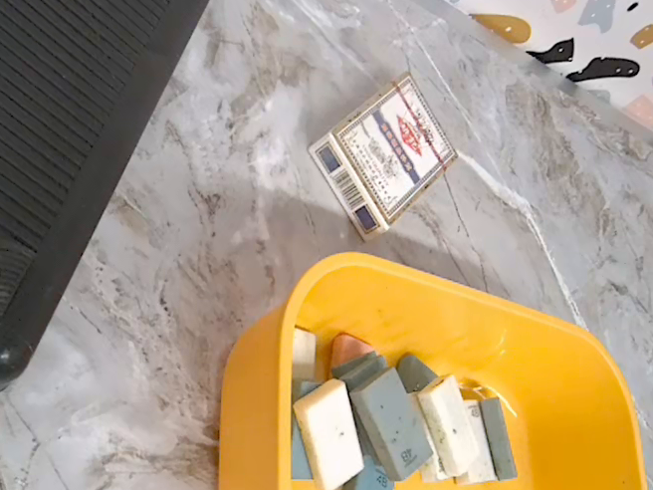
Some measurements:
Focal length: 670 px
pixel 471,329 camera range (millimeters): 368
sensor-to-pixel 252,120 distance (millimeters): 378
pixel 3,416 camera distance (millimeters): 235
distance from camera to pixel 601,432 (millimeters): 406
